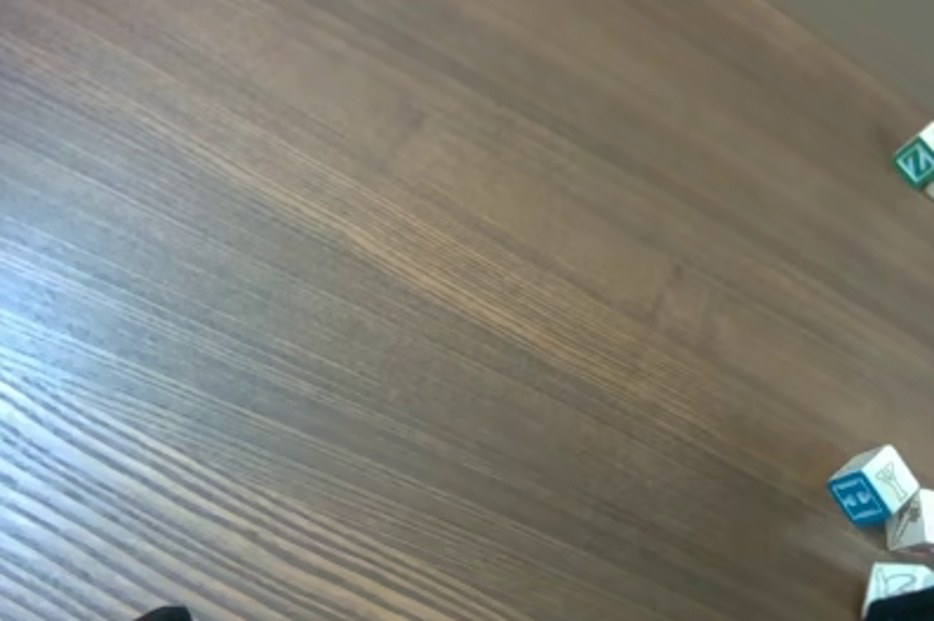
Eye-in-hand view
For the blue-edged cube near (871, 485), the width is 4 centimeters.
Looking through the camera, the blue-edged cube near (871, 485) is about 40 centimeters away.
